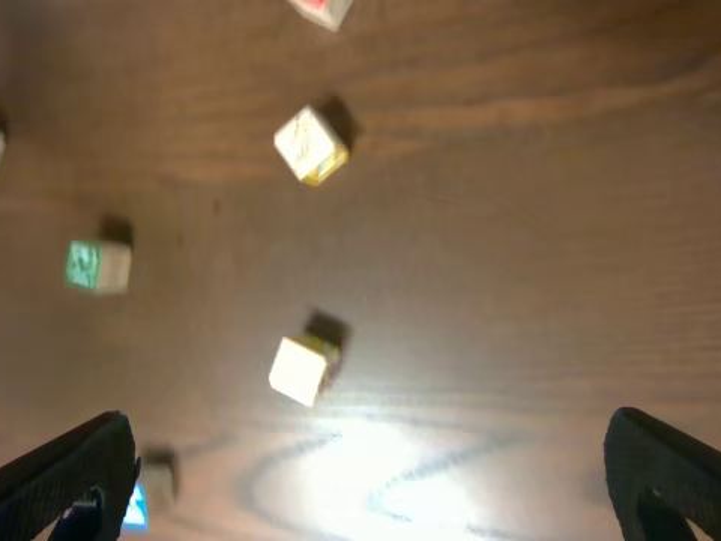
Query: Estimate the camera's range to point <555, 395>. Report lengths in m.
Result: I'd say 0.284 metres.
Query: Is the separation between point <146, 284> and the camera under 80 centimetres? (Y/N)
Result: Y.
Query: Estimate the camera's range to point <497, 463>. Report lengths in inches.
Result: Estimated at 11.6 inches.
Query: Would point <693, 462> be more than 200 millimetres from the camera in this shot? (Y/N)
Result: N.
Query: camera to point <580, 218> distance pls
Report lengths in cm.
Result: Estimated at 27.7 centimetres.
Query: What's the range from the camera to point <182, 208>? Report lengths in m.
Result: Around 0.351 metres.
